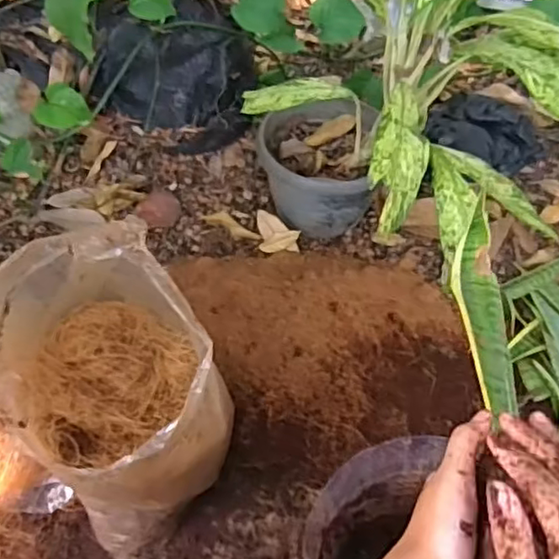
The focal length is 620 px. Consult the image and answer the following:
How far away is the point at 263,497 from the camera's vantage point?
85.8cm

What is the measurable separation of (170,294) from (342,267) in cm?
44.8

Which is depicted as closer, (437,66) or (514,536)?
(514,536)

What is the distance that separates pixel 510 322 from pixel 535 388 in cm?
12.3

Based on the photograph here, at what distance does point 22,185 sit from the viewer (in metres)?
1.116

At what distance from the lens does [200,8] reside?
45.35 inches

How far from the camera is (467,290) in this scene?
22.83 inches

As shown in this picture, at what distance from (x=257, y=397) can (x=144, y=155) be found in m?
0.535

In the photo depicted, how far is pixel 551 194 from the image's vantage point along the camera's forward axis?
1186 mm

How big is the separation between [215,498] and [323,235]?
1.567ft

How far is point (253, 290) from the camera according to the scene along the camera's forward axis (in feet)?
3.175

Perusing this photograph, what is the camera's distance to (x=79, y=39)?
3.780 feet

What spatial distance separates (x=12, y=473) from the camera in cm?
77.2

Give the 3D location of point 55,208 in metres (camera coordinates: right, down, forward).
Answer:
(-0.418, -0.135, 1.129)

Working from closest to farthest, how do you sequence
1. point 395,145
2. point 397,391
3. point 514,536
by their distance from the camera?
1. point 514,536
2. point 395,145
3. point 397,391

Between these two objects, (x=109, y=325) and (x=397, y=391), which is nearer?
(x=109, y=325)

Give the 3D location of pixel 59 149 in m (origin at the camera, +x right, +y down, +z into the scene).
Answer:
(-0.416, -0.247, 1.130)

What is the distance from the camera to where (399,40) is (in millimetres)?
860

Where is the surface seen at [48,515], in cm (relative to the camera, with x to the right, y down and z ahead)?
(-29.2, 29.2, 80.0)

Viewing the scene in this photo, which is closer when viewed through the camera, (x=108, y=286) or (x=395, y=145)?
(x=395, y=145)

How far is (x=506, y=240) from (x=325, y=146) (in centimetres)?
36.2

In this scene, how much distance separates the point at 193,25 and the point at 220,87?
0.423 feet

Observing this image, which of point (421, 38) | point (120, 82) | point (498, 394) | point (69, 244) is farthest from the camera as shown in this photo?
point (120, 82)
